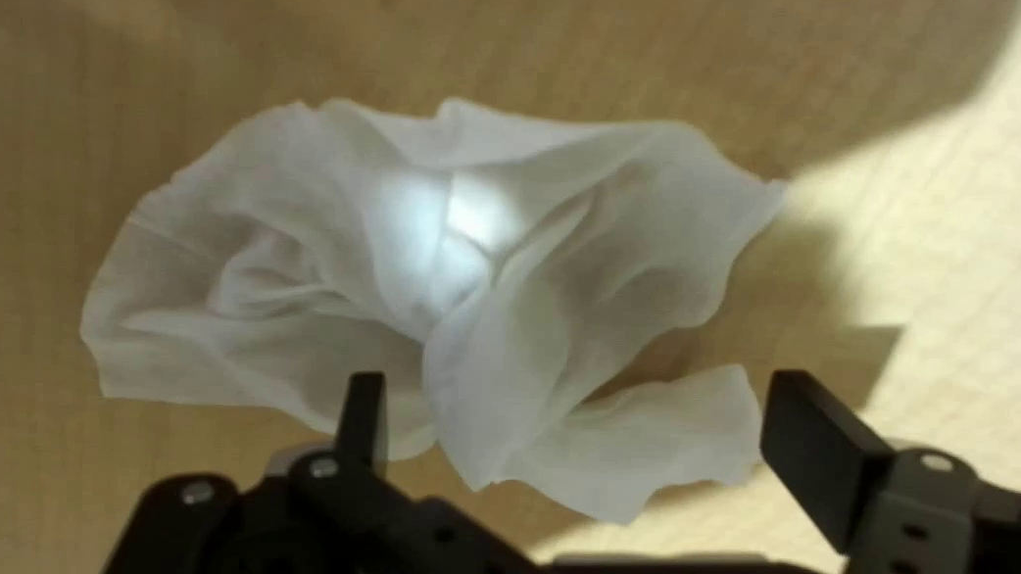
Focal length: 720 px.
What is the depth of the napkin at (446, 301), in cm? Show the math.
True span: about 13.2 cm
Edge pixels: (102, 264), (693, 328)
Apparent span = sqrt((693 - 102)^2 + (328 - 264)^2) = 594 px
Depth = focal length * true span / apparent span = 720 * 13.2 / 594 = 16.0 cm
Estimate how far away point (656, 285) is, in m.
0.16
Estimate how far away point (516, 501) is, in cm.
21.4
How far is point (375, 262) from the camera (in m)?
0.15
